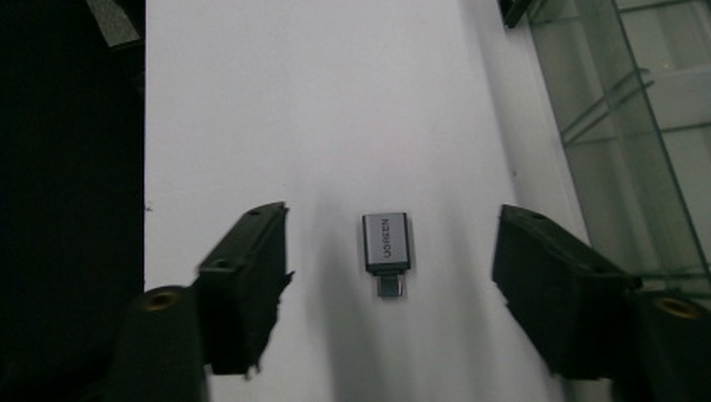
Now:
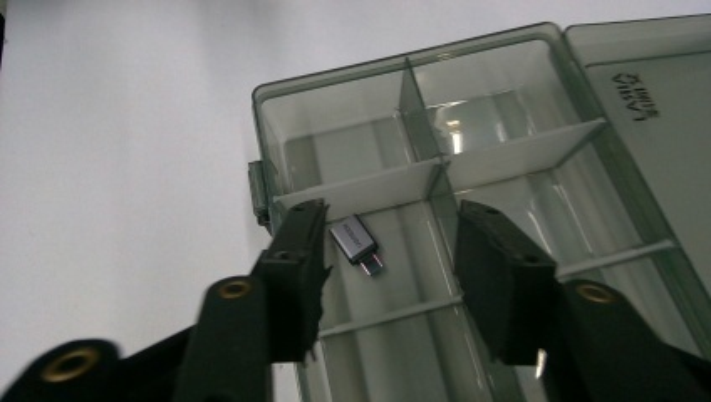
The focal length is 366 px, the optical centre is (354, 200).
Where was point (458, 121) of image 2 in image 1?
out of view
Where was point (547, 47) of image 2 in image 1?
out of view
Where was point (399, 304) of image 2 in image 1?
[666, 116]
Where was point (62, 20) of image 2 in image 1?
out of view
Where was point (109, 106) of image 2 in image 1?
out of view
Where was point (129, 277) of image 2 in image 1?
[321, 67]
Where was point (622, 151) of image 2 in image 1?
out of view
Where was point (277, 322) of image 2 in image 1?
on the gripper
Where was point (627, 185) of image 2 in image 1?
out of view
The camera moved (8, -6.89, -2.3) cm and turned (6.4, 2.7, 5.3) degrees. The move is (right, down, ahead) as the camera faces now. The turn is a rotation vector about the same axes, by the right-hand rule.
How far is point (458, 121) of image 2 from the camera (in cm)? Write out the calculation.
Match in image 1: out of view, so can't triangulate
Depth: about 18.4 cm
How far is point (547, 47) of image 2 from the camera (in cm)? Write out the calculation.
Match in image 1: out of view, so can't triangulate
Depth: about 15.6 cm
